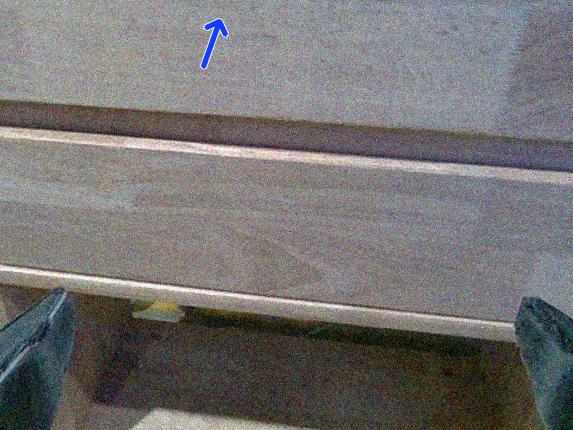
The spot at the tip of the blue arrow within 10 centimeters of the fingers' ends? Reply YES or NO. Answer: NO
